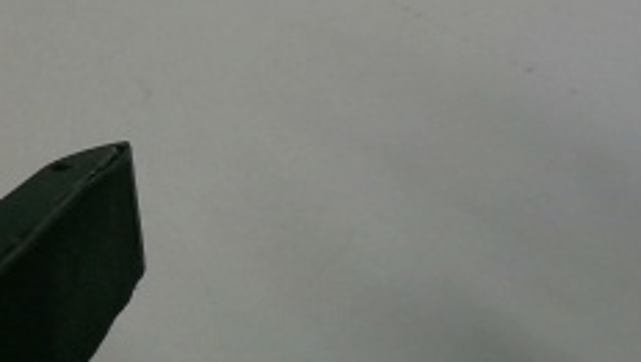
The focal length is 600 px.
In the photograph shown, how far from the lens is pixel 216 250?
5.92 inches

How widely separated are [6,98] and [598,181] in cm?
17.0

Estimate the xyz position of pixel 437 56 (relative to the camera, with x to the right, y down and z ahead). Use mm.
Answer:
(37, -39, 183)

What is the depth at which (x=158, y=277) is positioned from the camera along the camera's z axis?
147 millimetres

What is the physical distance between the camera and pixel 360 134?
16.8cm

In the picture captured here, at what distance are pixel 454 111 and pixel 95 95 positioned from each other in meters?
0.106

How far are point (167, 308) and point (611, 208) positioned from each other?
112 mm

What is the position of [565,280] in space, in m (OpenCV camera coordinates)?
(0.058, 0.023, 0.141)

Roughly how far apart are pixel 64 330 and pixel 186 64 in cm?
12.3

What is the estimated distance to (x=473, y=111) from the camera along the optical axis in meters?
0.170

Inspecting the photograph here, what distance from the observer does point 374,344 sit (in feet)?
0.445

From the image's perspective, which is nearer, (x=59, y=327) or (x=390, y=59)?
(x=59, y=327)

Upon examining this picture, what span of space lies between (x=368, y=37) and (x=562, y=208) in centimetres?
8.0

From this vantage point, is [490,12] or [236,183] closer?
[236,183]

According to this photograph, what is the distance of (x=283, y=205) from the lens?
0.513 feet

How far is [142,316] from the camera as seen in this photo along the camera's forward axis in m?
0.142

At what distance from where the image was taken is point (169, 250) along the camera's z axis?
0.151 metres

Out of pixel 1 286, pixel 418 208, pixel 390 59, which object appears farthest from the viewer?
pixel 390 59

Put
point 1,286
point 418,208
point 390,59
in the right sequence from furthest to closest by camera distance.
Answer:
point 390,59, point 418,208, point 1,286

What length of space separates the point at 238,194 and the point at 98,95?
5.8 cm

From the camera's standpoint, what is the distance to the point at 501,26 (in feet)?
0.622

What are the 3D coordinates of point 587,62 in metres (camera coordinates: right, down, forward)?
(0.083, -0.037, 0.179)
